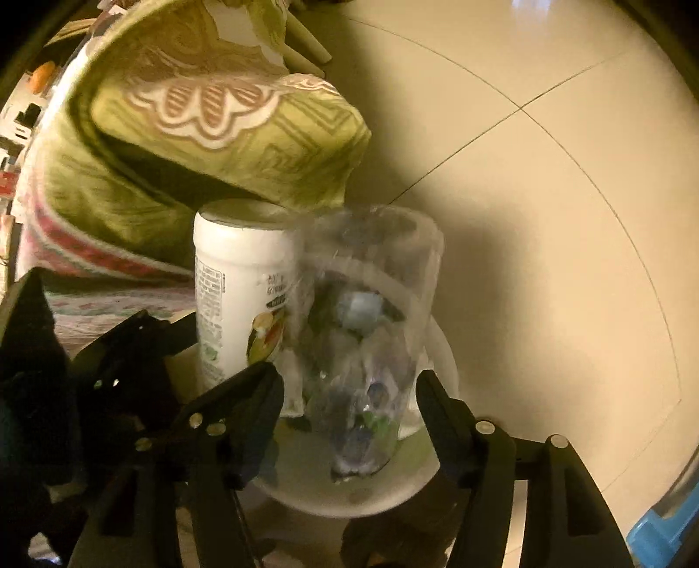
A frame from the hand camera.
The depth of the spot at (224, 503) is 4.1 cm.
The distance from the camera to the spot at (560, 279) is 18.0 cm.
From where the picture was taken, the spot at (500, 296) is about 19.8 cm away.
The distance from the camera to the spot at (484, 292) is 20.2 cm.
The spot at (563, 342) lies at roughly 18.0 cm from the camera.
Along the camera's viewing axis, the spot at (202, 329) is 9.9 cm out.
